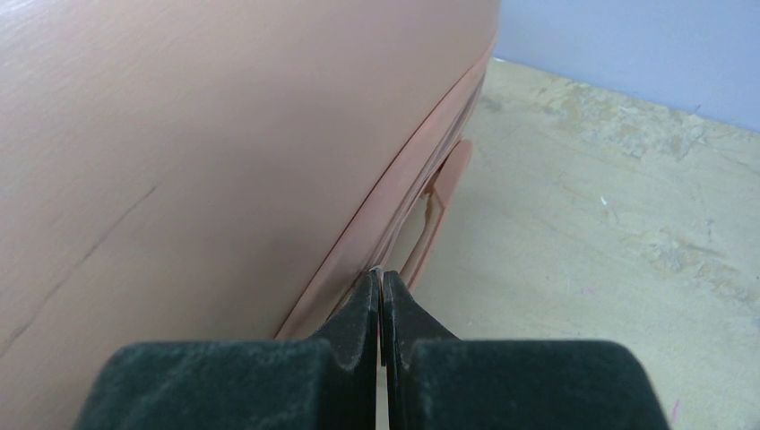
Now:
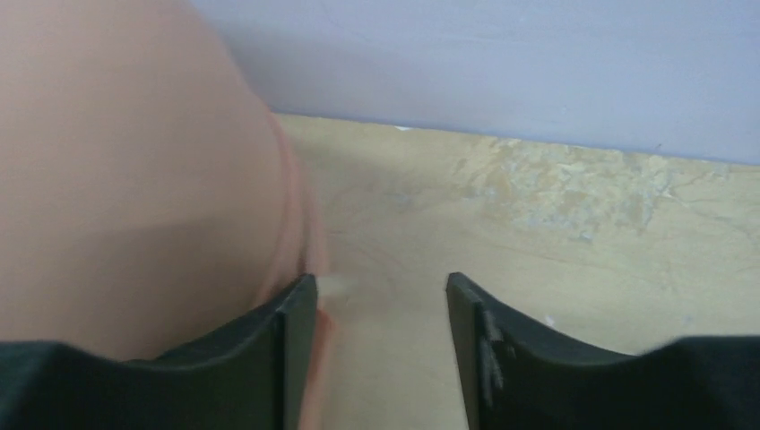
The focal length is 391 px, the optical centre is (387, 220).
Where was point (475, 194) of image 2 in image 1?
[552, 112]
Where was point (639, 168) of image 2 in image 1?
[680, 120]
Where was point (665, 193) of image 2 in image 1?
[700, 139]
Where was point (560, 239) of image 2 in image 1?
[615, 152]
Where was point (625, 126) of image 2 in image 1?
[675, 83]
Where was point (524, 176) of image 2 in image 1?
[591, 107]
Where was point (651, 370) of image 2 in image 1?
on the gripper
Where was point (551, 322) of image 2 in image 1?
[605, 202]
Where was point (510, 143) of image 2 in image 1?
[581, 85]
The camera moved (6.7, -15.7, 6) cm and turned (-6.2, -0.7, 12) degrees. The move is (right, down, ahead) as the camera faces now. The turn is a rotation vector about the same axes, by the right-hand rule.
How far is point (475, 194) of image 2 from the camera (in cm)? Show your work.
Match in image 1: (552, 112)
Lens distortion: small
Corrected for the turn = (552, 112) rotated by (6.2, 0.7, -12) degrees = (533, 30)
Disparity in y = 30 − 194 = -164 px
Pixels from centre = 30 − 220 = -190 px
Depth = (focal length × move down − pixels from centre × move ahead) ÷ disparity = (391 × (-15.7) − (-190) × 6) ÷ (-164) = (-6138.7 − (-1140)) ÷ (-164) = -4998.7 ÷ (-164) = 30.5 cm
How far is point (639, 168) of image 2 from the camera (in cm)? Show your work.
Match in image 1: (680, 120)
Lens distortion: small
Corrected for the turn = (680, 120) rotated by (6.2, 0.7, -12) degrees = (667, 9)
Disparity in y = 9 − 168 = -159 px
Pixels from centre = 9 − 220 = -211 px
Depth = (focal length × move down − pixels from centre × move ahead) ÷ disparity = (391 × (-15.7) − (-211) × 6) ÷ (-159) = (-6138.7 − (-1266)) ÷ (-159) = -4872.7 ÷ (-159) = 30.6 cm
